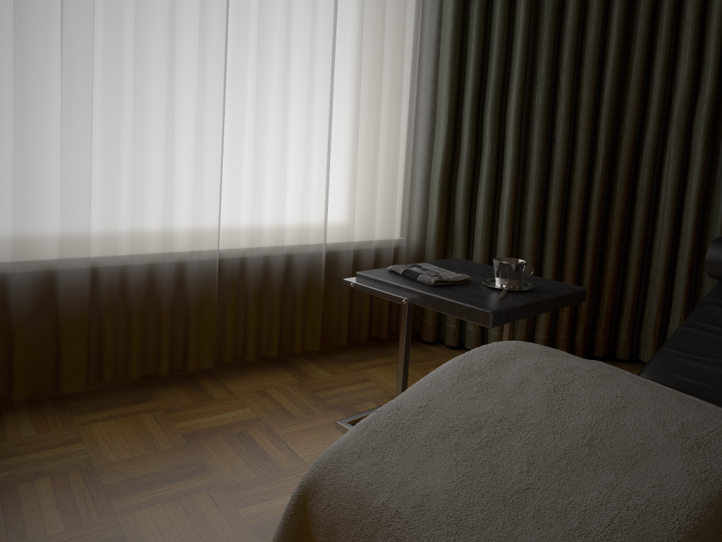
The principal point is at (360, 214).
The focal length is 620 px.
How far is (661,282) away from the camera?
2679 mm

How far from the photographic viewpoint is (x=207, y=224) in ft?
7.49

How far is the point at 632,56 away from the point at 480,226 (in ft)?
3.10

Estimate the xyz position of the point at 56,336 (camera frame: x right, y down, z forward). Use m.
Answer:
(-1.02, 0.40, 2.07)

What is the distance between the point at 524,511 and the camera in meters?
0.91

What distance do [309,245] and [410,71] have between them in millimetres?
890

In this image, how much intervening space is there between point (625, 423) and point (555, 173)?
1755 mm

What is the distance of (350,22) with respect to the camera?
2528mm

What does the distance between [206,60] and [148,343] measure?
1.03 metres

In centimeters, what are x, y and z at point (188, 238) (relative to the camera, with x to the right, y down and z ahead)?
(-63, 8, 227)

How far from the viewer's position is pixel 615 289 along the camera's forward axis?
9.00 feet

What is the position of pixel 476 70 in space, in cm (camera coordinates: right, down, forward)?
(50, -61, 266)

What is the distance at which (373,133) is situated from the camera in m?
2.64

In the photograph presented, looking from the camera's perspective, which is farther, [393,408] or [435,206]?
[435,206]

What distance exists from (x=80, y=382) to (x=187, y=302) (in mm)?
437

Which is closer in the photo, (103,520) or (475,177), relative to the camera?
(103,520)

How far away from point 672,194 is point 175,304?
2.06m

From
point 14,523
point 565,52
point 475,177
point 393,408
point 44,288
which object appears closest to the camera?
point 393,408

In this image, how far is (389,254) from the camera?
2.76 meters

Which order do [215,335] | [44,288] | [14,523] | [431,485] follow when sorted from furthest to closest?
[215,335]
[44,288]
[14,523]
[431,485]

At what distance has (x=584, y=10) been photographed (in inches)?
104

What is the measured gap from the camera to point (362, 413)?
2.09 m

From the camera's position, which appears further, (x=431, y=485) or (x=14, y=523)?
(x=14, y=523)
